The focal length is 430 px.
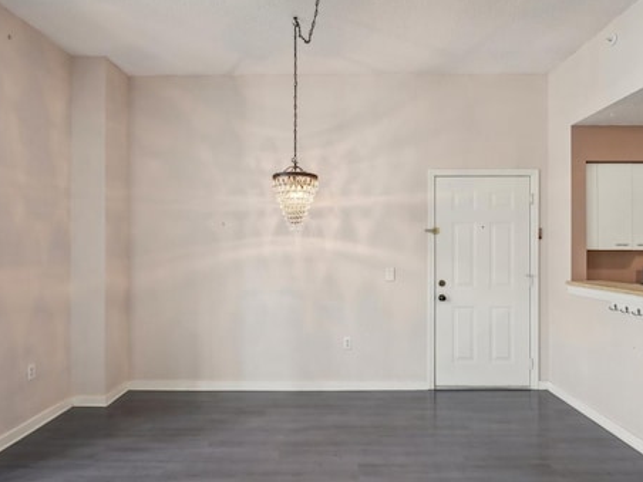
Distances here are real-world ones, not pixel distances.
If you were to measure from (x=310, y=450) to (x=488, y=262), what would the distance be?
2.37 metres

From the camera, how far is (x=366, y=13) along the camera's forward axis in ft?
9.82

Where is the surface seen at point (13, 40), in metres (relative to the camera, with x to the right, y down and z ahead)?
(-2.22, -1.45, 3.18)

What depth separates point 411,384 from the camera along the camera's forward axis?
13.4 ft

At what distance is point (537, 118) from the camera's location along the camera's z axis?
4.04 m

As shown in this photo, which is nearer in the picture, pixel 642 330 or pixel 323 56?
pixel 642 330

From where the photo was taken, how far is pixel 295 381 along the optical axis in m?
4.13

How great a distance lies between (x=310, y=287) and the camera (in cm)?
415

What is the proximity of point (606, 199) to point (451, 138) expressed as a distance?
4.79ft

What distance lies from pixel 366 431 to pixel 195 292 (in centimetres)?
206

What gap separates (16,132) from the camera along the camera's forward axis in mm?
3222

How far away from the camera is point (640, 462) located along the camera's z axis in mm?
2699

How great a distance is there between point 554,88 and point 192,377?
4.38m

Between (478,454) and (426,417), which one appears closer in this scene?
(478,454)

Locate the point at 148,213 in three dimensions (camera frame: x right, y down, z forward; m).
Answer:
(-1.67, -0.26, 4.21)

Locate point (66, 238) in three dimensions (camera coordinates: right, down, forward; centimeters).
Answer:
(-221, -2, 380)

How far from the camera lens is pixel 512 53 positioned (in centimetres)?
360

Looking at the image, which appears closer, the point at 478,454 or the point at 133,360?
the point at 478,454

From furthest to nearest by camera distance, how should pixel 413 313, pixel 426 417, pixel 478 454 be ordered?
pixel 413 313 > pixel 426 417 > pixel 478 454

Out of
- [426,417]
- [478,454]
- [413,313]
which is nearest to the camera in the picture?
[478,454]

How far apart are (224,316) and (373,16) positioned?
2904 mm

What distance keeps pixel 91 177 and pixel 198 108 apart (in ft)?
3.78

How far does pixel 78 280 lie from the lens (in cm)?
385
